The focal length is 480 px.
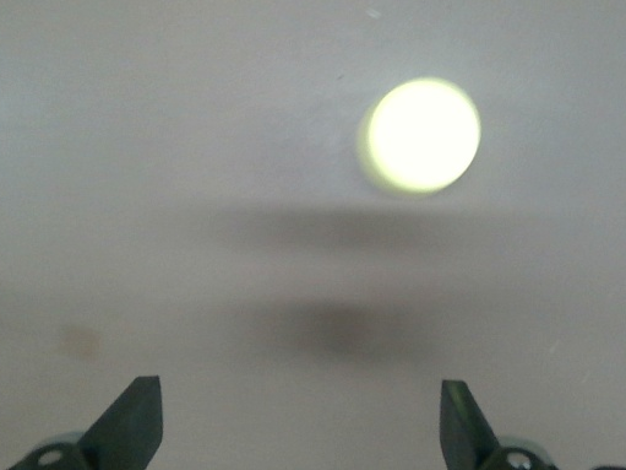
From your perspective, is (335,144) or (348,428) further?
(348,428)

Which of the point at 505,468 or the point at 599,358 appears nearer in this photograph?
the point at 505,468

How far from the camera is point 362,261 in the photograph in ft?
1.095

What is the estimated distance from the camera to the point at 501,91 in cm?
30.5

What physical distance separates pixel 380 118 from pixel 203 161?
148mm

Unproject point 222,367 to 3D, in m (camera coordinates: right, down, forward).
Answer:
(-0.067, 0.098, 0.359)

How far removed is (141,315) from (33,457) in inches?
10.23

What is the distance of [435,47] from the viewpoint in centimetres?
30.6

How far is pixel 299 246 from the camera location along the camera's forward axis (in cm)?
33.8

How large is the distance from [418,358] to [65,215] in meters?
0.278

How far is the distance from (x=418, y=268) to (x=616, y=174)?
146 mm

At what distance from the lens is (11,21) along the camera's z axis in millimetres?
339

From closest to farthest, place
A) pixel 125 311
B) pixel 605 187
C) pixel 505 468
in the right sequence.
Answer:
pixel 505 468 → pixel 605 187 → pixel 125 311

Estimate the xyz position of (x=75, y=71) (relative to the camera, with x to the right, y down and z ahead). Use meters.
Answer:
(-0.168, -0.116, 0.339)

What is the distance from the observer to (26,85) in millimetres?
345

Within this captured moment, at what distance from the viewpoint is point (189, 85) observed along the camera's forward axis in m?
0.330

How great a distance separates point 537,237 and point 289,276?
0.570 ft

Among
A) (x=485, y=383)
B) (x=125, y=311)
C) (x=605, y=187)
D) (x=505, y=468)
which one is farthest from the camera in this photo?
(x=125, y=311)

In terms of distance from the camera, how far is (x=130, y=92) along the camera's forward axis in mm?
336

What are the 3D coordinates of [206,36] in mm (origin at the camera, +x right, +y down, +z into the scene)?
(-73, -137, 324)

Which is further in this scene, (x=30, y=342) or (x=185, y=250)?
(x=30, y=342)

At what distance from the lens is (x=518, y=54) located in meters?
0.301

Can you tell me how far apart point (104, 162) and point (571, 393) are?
0.372 meters
